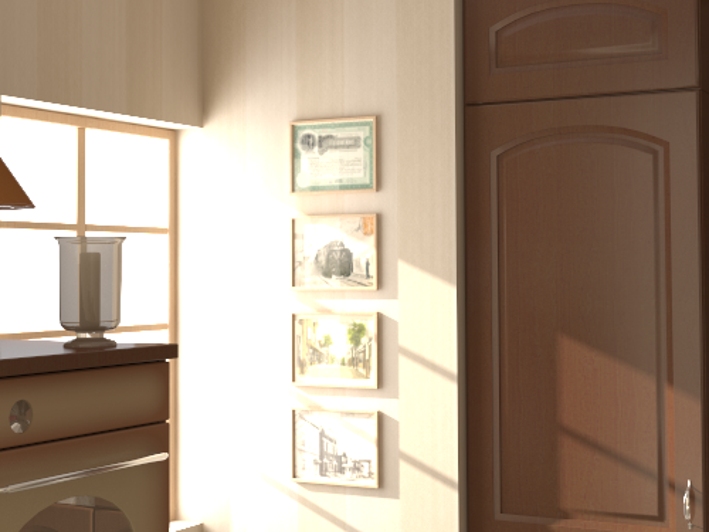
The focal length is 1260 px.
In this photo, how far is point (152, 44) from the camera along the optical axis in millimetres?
3351

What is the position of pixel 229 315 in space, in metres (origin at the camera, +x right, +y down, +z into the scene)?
(-0.35, 0.14, 3.50)

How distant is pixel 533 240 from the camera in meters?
3.10

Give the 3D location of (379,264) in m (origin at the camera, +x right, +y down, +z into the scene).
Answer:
(0.07, 0.00, 3.27)

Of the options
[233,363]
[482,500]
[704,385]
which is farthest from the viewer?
[233,363]

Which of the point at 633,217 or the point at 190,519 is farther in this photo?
the point at 190,519

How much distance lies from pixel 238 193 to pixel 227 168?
3.2 inches

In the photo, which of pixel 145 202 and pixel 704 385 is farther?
pixel 145 202

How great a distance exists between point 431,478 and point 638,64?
1.15 m

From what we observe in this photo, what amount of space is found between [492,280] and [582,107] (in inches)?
19.1

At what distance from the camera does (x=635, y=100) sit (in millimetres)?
2965

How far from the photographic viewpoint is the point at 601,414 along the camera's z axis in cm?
301

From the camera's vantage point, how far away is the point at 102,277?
253cm

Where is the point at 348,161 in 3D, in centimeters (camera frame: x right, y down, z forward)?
(-2, -28, 331)

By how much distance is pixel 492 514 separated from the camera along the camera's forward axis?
10.3 feet

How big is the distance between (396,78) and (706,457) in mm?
1217

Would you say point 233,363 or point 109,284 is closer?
point 109,284

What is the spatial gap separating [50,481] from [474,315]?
127cm

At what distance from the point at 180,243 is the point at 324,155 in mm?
526

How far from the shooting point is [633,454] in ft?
9.76

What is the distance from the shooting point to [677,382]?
2.92 m

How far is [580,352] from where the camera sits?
9.97 feet

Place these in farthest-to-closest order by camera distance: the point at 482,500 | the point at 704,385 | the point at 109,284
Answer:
the point at 482,500
the point at 704,385
the point at 109,284
